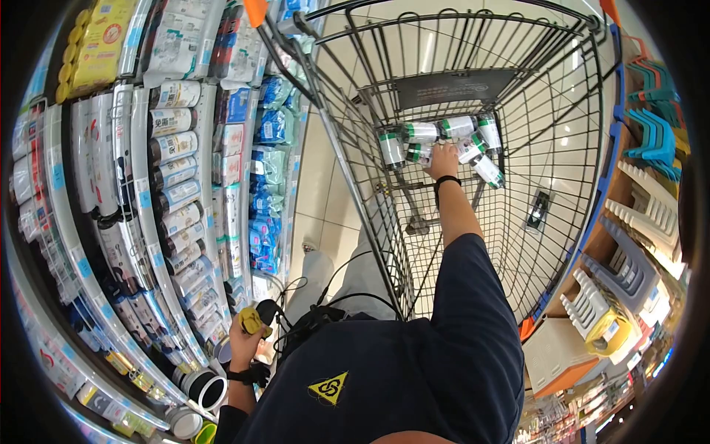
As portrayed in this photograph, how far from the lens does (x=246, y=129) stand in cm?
79.5

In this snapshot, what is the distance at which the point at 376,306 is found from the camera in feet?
1.871

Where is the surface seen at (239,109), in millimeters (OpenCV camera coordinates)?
(-416, -384, 719)

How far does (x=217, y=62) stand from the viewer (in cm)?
55.4

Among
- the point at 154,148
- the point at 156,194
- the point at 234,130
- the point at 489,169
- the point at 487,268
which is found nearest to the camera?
the point at 487,268

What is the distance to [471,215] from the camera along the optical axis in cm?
40.7

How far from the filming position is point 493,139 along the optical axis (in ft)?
2.000

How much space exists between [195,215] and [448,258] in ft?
2.399

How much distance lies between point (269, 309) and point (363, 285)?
28.2 centimetres

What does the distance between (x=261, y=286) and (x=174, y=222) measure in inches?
31.63

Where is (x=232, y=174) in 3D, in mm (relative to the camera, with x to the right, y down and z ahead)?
(-470, -150, 810)

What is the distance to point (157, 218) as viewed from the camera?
0.479 meters

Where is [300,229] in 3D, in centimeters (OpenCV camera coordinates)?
(-31.7, 11.4, 142.5)

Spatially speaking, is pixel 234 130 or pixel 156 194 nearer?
pixel 156 194

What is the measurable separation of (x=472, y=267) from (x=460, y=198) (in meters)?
0.191

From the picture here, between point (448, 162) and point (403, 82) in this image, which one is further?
point (448, 162)

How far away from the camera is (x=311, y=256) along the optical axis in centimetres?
125.2

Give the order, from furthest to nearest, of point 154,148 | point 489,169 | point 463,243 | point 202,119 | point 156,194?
point 489,169
point 202,119
point 156,194
point 154,148
point 463,243

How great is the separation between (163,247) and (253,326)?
403 millimetres

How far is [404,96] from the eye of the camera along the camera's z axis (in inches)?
19.15

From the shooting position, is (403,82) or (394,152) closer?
(403,82)

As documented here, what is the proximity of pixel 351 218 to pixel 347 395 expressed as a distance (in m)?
1.143

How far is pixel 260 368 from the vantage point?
424 mm
